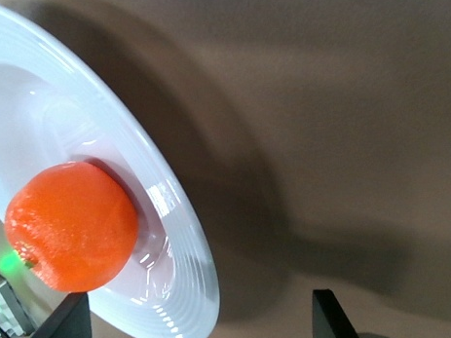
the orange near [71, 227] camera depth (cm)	18.9
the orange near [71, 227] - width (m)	0.066
